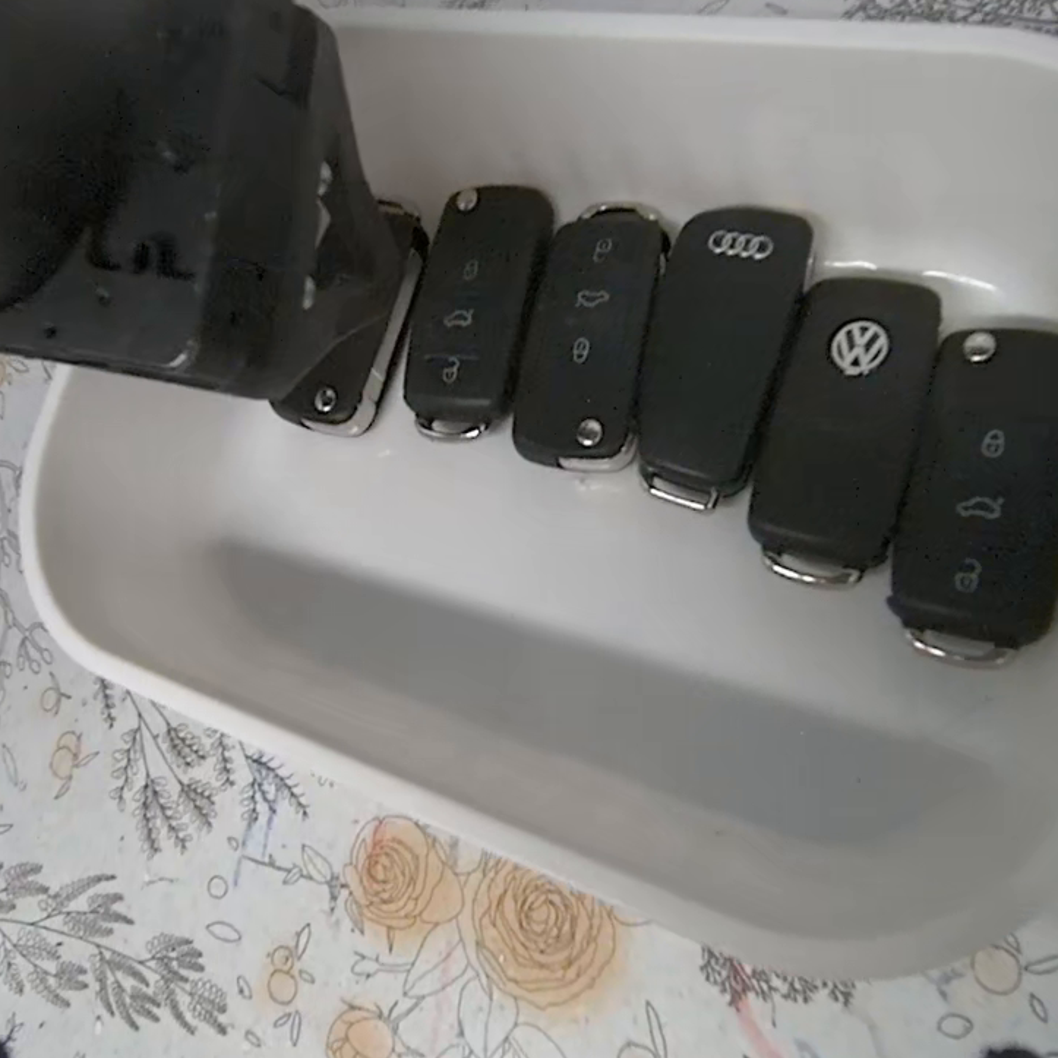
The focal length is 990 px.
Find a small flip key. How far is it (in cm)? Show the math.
Position in the image: (488, 246)
Endpoints: (441, 437), (501, 185)
Size in pixels = √((501 - 441)² + (437 - 185)²) = 259 px
Real size ≈ 6.8 cm
Depth = focal length · real size / size in pixels = 990 · 6.8 / 259 = 26.0 cm
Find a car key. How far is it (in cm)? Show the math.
Position in the image: (994, 496)
Endpoints: (956, 661), (1032, 329)
Size in pixels = √((1032 - 956)² + (661 - 329)²) = 341 px
Real size ≈ 6.9 cm
Depth = focal length · real size / size in pixels = 990 · 6.9 / 341 = 20.0 cm
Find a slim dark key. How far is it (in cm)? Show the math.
Position in the image: (741, 259)
Endpoints: (672, 501), (752, 209)
Size in pixels = √((752 - 672)² + (501 - 209)²) = 303 px
Real size ≈ 6.9 cm
Depth = focal length · real size / size in pixels = 990 · 6.9 / 303 = 22.5 cm
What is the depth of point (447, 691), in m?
0.260
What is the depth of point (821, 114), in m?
0.209
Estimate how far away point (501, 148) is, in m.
0.267
